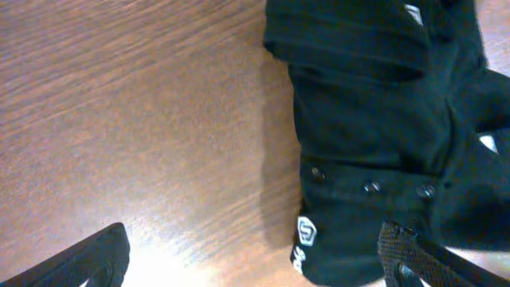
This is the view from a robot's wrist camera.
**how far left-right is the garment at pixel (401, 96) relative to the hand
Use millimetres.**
For the garment at pixel (401, 96): 96 mm right.

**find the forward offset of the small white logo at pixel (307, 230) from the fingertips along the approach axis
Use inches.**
3.4 in along the approach axis.

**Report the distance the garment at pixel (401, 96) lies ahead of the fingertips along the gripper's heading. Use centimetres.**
About 9.4 cm.

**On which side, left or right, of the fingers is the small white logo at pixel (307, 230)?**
Right for the small white logo at pixel (307, 230).

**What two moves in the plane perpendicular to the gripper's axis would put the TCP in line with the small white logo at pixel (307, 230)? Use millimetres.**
Move 42 mm right and 83 mm down.

